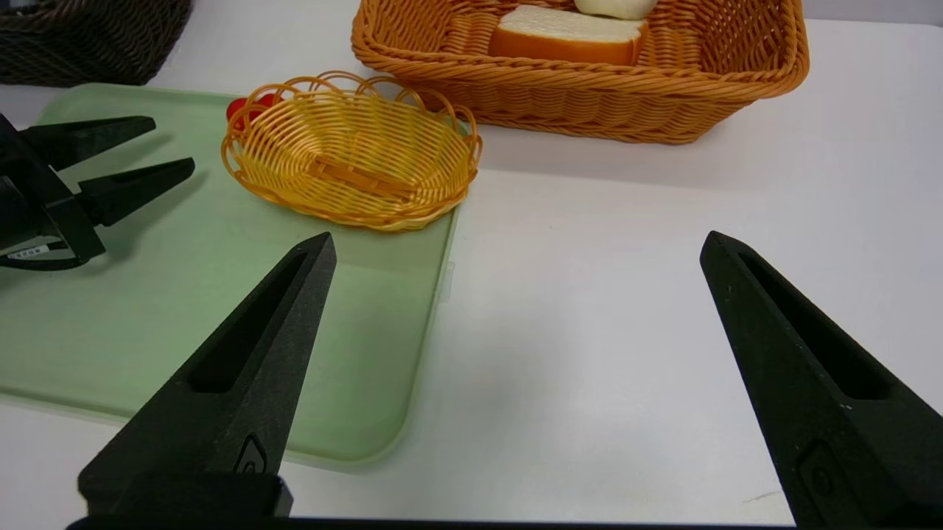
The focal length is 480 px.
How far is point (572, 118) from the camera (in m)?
0.364
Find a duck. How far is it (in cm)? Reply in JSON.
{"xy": [237, 107], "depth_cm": 36.2}
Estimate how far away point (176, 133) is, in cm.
41.1
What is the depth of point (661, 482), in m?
0.265
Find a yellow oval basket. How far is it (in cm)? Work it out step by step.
Location: (353, 154)
Edges: (228, 122), (476, 174)
Apparent size = sqrt((476 - 228)^2 + (174 - 122)^2) = 253 px
Real size: about 18.1 cm
Depth = focal length * real size / apparent size = 480 * 18.1 / 253 = 34.3 cm
